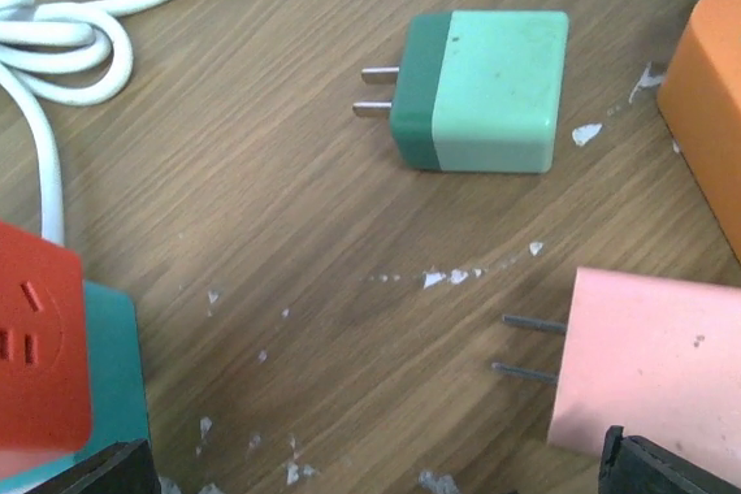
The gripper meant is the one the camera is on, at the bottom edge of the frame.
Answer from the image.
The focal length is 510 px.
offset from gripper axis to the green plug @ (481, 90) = Right: 1.1 inches; up: 2.4 inches.
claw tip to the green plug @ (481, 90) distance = 3.9 inches.
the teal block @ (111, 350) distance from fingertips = 4.2 inches.
